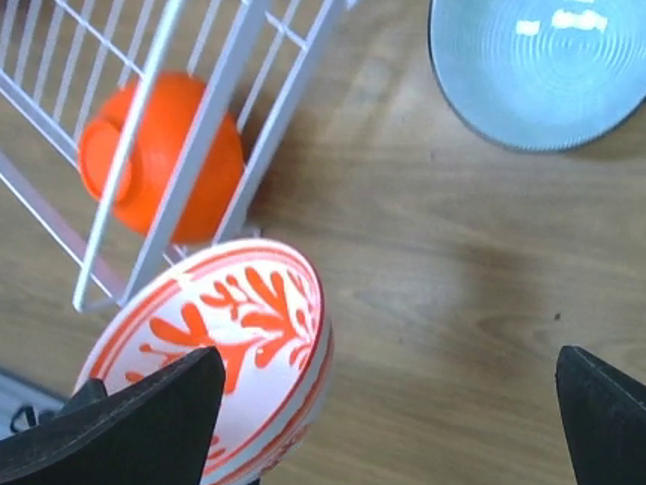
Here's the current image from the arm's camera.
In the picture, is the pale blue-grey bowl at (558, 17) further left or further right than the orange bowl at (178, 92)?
Right
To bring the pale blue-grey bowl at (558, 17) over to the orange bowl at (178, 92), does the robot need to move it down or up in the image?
Down
